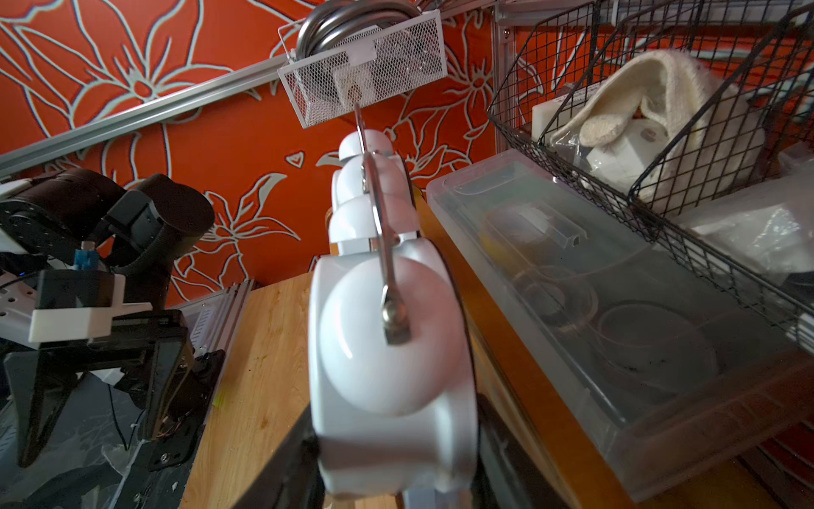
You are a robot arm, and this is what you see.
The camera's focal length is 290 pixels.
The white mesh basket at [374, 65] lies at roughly 436 mm from the camera.
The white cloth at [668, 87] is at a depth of 179 mm.
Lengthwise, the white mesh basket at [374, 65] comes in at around 250 mm.
